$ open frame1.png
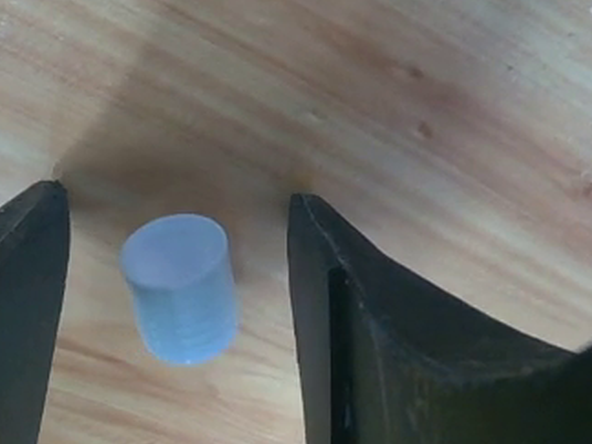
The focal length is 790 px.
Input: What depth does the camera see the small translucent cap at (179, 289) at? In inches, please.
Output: 6.0 inches
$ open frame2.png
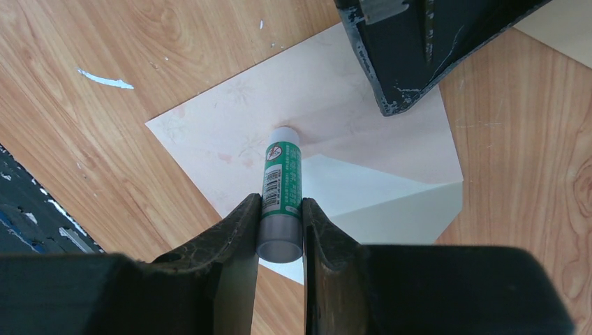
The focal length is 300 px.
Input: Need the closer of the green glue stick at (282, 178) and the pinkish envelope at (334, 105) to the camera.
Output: the green glue stick
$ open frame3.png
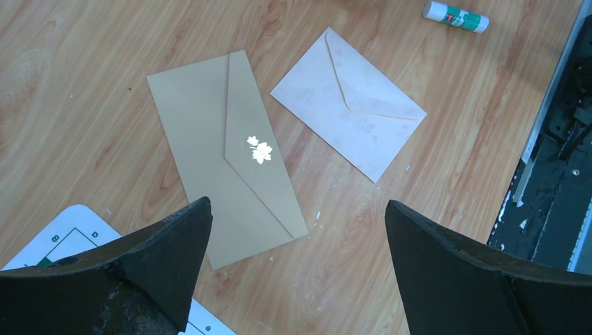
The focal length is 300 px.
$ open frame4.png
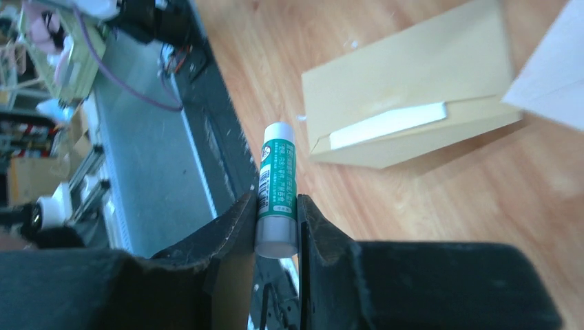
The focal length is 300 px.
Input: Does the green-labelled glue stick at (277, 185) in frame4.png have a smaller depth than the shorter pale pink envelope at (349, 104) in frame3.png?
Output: yes
